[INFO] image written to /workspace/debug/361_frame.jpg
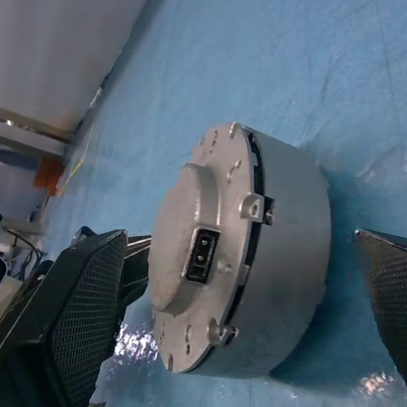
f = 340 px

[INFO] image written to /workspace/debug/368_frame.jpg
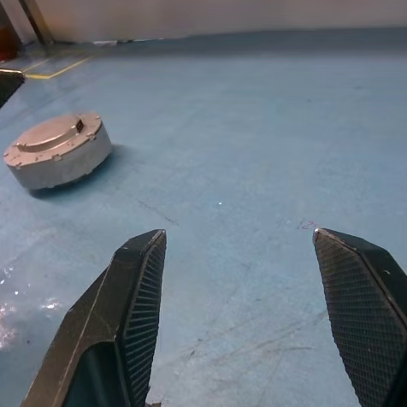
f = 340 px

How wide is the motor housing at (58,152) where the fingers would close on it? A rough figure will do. about 4 in
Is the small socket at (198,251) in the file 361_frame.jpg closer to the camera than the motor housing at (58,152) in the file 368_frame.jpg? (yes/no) yes
